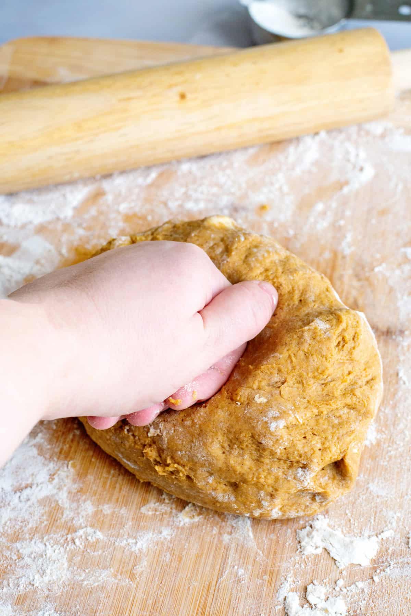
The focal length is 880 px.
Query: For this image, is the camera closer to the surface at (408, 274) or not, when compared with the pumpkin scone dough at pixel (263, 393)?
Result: No
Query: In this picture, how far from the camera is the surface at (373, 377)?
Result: Around 551 mm.
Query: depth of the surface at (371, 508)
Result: Approximately 572 mm.
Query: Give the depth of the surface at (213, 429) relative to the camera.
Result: Approximately 531 mm.
